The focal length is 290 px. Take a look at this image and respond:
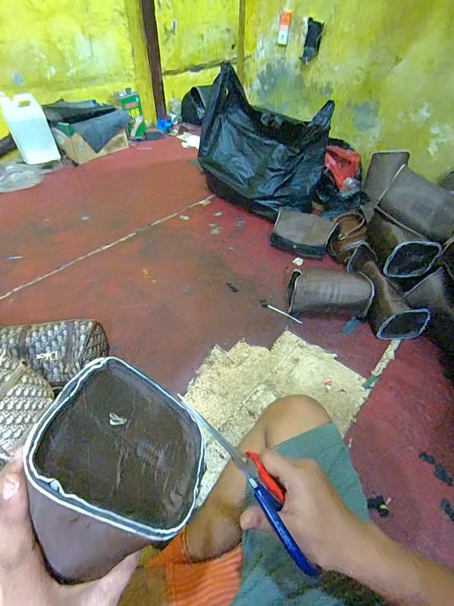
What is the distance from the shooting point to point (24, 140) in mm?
1768

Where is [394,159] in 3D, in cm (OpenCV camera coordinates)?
(78.6, -67.0, 134.0)

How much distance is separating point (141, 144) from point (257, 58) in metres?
1.077

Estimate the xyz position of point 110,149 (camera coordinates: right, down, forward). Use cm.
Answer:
(-82.8, -109.0, 202.8)

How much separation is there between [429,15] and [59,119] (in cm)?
208.7

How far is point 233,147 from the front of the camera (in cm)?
139.8

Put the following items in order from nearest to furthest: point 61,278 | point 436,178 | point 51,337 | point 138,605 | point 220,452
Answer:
1. point 138,605
2. point 220,452
3. point 51,337
4. point 61,278
5. point 436,178

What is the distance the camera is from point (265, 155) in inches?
52.36

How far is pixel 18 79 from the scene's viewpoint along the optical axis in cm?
168.6

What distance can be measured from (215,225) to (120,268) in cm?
46.1

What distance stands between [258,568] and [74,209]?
5.069 ft

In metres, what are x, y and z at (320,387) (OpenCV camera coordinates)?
(0.251, 0.228, 0.769)

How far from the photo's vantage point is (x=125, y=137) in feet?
6.830

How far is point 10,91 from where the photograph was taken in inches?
65.90

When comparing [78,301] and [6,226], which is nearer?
[78,301]

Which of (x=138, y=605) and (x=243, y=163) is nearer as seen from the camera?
(x=138, y=605)

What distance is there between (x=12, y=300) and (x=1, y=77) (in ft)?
5.121

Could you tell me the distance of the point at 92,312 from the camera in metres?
0.949

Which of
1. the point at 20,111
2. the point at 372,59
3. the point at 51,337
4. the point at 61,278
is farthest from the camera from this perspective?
the point at 20,111

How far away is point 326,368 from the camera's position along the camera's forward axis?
812 mm

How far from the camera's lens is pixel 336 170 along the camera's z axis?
1.471 m

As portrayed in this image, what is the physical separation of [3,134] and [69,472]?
2.287m

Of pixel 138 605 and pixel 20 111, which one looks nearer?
pixel 138 605
